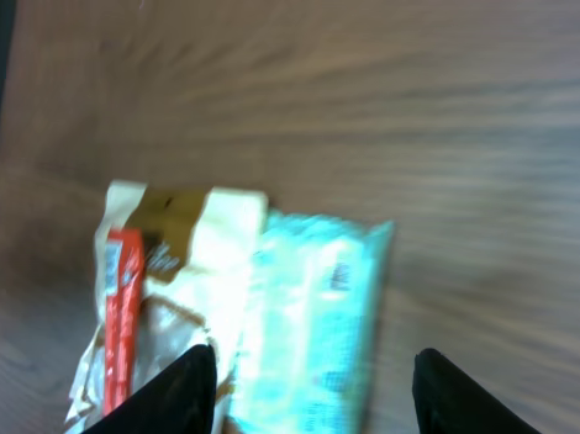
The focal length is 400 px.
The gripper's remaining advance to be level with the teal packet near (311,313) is 0.100 m.
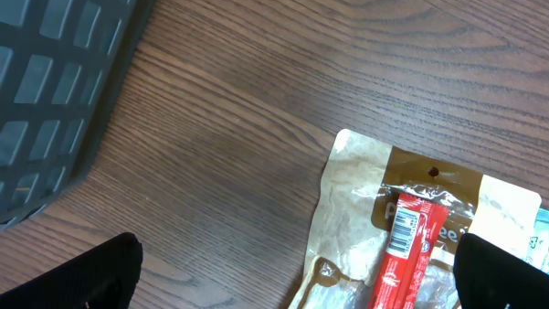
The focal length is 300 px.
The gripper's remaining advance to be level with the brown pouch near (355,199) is 0.122 m.
